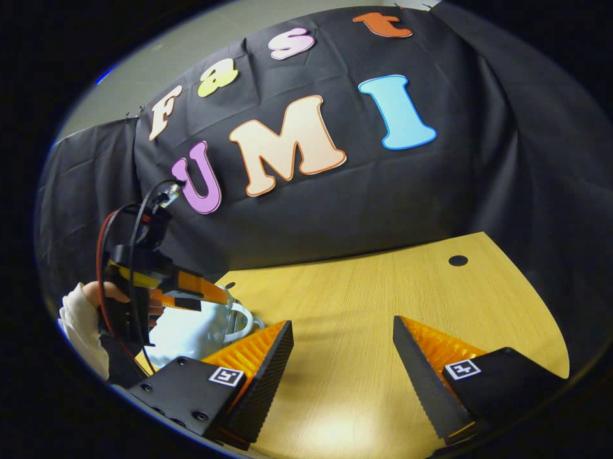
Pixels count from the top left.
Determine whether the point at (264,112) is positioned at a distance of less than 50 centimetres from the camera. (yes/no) no
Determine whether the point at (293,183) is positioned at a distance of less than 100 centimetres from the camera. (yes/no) yes
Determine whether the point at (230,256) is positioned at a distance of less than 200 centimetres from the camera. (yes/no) yes
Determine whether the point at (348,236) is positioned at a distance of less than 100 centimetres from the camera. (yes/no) yes
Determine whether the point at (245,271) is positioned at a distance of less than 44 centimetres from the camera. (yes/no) no
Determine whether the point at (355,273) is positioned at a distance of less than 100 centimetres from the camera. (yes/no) yes
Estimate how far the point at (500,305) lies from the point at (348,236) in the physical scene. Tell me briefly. The Euclidean distance from the point at (348,236) to the point at (500,305) measures 52.8 centimetres.
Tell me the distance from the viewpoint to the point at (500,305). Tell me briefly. Relative to the camera, the point at (500,305) sits at a depth of 25.3 centimetres.
